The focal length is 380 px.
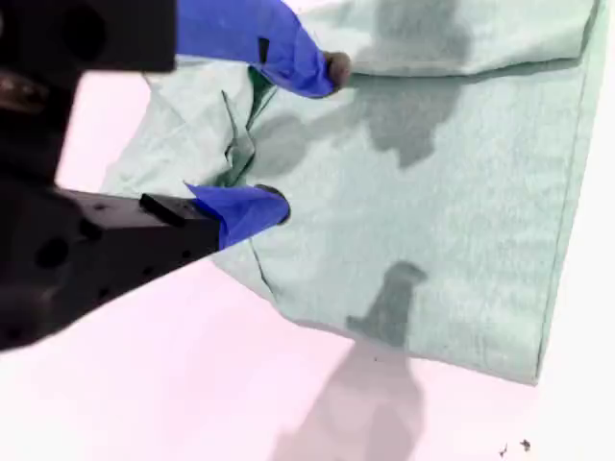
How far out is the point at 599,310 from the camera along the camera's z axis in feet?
0.354

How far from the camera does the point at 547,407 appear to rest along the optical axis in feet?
0.356

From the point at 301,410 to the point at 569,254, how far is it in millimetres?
113

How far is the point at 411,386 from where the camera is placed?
132 mm

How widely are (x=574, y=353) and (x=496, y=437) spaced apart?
0.034 metres

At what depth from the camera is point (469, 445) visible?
0.117 m

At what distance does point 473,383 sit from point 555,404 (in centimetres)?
2.3

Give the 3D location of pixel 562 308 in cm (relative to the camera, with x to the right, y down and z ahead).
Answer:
(7.5, 2.2, 11.2)

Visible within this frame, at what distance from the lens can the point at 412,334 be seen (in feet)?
0.433

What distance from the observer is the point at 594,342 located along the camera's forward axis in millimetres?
107

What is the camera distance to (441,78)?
141 mm

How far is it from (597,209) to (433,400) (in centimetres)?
7.9

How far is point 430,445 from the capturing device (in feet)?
0.403

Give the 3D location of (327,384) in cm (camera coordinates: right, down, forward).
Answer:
(0.7, 6.0, 15.1)

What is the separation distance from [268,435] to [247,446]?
13mm

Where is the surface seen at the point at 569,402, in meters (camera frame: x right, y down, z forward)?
(0.073, 0.047, 0.106)

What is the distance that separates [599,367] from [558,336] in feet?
0.039

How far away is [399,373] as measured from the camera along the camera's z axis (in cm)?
13.6
